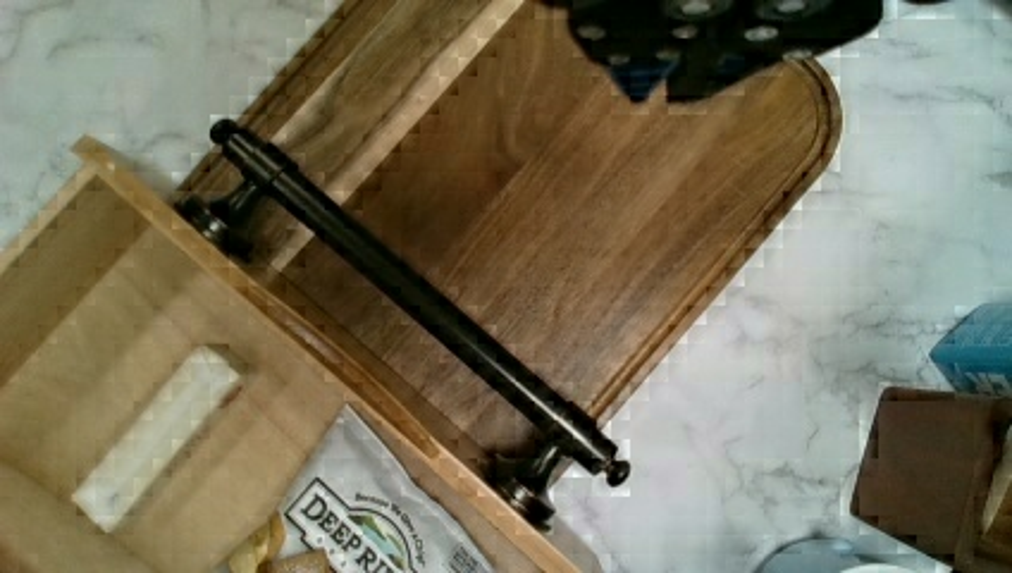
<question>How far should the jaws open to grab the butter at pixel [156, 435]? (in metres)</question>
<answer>0.029 m</answer>
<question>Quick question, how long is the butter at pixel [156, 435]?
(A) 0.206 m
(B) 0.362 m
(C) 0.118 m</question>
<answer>(C) 0.118 m</answer>
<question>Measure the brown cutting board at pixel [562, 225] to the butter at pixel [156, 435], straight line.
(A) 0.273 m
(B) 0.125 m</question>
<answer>(A) 0.273 m</answer>
